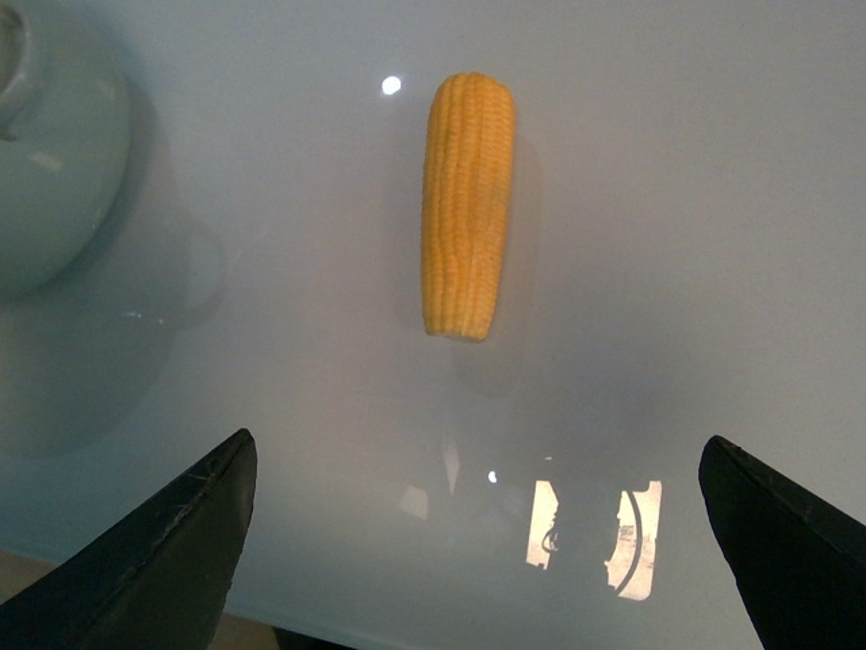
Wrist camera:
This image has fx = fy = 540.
To be level with the corn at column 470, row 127, the gripper must still advance eight inches.
To bring the jaws onto the corn vertically in the wrist view, the gripper should travel one inch up.
